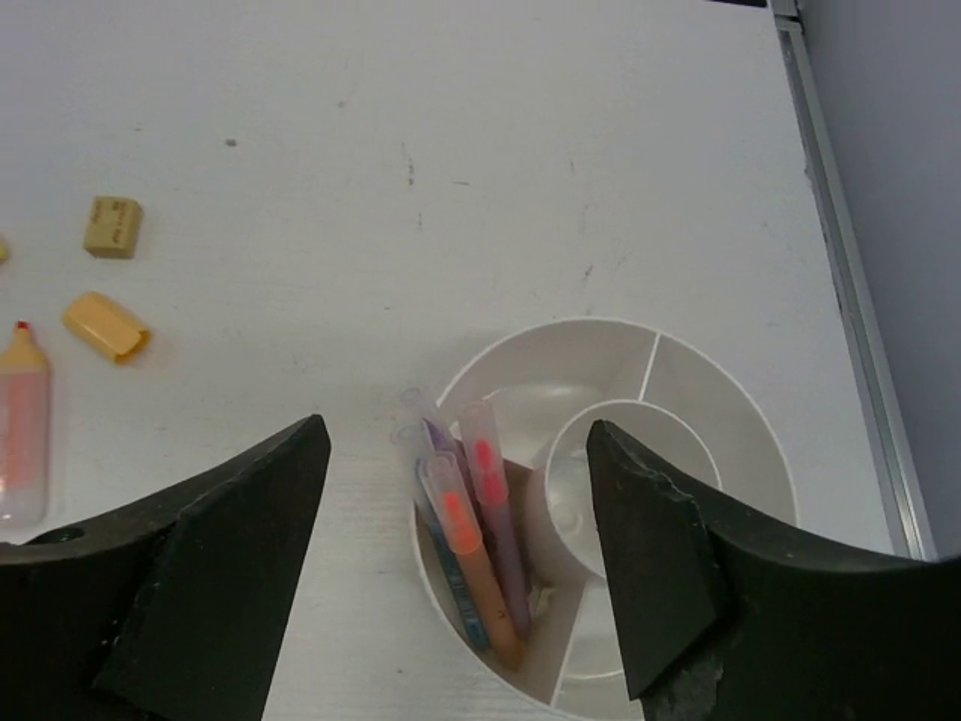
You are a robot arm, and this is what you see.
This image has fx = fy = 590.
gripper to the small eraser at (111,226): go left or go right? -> left
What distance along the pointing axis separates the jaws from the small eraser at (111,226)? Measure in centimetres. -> 18.0 centimetres
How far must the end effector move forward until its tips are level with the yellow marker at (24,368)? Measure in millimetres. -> 99 millimetres
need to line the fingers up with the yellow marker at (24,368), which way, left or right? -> left
